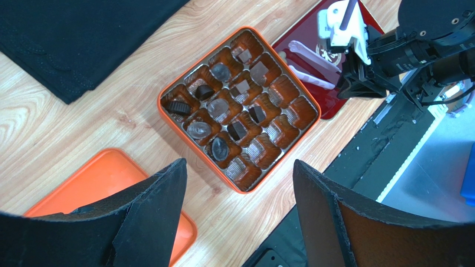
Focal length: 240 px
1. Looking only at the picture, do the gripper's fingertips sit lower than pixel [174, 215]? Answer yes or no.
No
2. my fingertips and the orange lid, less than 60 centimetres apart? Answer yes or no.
Yes
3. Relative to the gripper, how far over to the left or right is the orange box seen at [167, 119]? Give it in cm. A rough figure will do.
Left 10 centimetres
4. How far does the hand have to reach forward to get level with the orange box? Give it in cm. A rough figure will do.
Around 14 centimetres
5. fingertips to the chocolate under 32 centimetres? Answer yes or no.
Yes
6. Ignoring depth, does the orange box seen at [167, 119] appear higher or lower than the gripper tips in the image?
Higher
